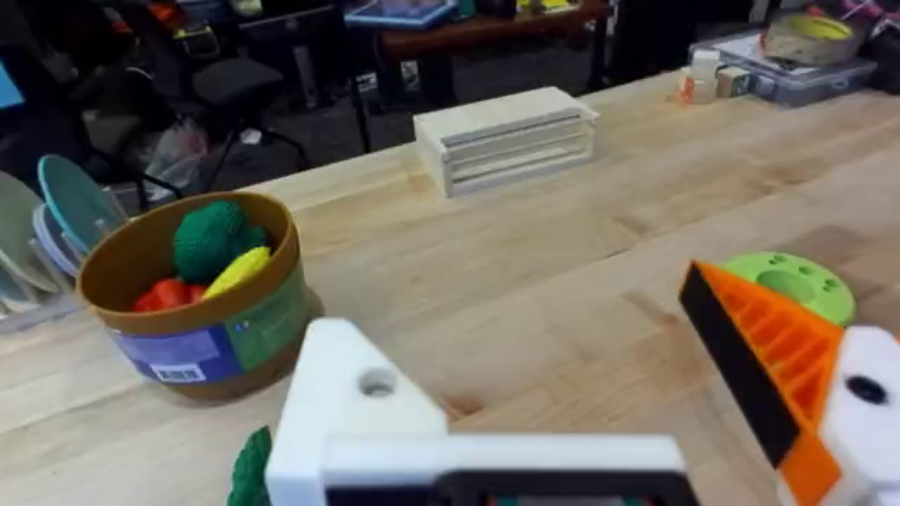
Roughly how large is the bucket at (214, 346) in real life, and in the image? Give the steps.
Actual span ≈ 15.5 cm
Edge pixels: (168, 206), (232, 396)
Span in the image = sqrt((232 - 168)^2 + (396 - 206)^2) = 200 px
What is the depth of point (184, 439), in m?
0.34
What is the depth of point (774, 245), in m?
0.44
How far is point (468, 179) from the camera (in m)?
0.56
